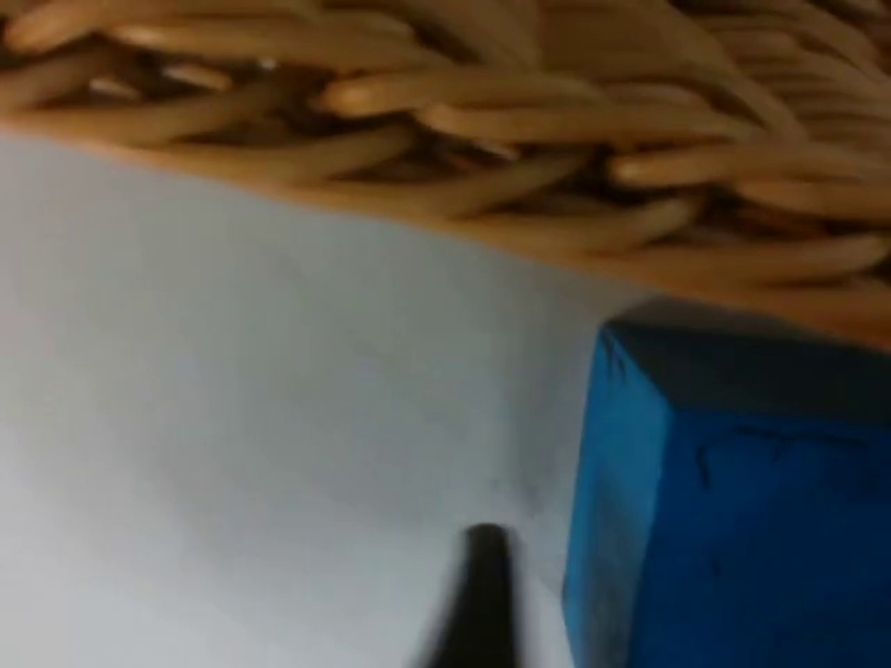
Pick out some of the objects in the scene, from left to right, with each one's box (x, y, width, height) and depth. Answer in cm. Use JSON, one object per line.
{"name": "wicker basket", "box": [0, 0, 891, 349], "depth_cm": 6.7}
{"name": "blue box", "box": [564, 323, 327, 345], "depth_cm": 8.8}

